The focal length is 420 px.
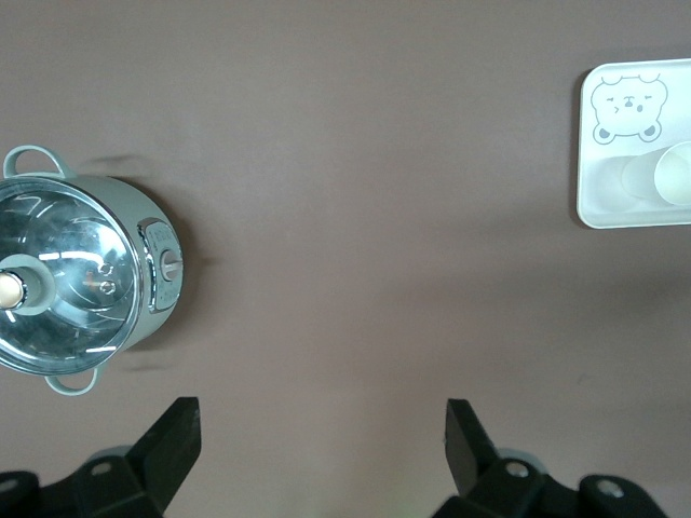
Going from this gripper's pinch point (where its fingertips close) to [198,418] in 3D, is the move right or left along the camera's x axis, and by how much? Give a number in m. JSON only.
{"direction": "left", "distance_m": 0.047}

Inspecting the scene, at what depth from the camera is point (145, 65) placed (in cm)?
57.4

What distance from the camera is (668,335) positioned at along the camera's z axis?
24.57 inches

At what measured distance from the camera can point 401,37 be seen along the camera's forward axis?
56.2cm

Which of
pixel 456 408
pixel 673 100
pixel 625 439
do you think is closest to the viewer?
pixel 456 408

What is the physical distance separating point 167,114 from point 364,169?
0.29 meters

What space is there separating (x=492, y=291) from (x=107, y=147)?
0.60 m

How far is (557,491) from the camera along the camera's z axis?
0.10m

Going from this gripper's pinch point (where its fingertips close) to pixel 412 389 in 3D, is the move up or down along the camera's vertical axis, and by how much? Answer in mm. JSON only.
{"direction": "down", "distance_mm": 131}

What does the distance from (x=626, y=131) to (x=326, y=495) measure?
71.1 centimetres

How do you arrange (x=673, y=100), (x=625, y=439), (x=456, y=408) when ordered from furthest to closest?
(x=625, y=439) → (x=673, y=100) → (x=456, y=408)

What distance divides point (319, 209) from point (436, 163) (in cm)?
17.9

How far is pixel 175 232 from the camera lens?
0.61 metres

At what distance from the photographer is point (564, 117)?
0.58 m

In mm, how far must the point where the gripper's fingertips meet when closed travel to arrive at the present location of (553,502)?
88

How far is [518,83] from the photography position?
56.9 cm

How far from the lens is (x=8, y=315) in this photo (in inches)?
19.94

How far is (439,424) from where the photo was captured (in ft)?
2.15

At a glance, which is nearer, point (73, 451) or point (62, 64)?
point (62, 64)

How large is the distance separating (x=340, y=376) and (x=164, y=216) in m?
0.35

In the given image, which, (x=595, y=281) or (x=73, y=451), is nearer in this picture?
(x=595, y=281)

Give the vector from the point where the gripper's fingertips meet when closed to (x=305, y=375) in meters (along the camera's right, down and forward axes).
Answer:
(-0.057, 0.109, 0.481)

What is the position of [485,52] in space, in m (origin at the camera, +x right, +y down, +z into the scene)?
(0.185, -0.287, 0.564)

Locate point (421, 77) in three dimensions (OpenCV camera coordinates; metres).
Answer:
(0.099, -0.256, 0.570)

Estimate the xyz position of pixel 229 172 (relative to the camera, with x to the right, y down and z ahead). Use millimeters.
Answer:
(-171, -131, 596)

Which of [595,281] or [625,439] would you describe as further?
[625,439]

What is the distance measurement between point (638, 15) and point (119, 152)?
2.413ft
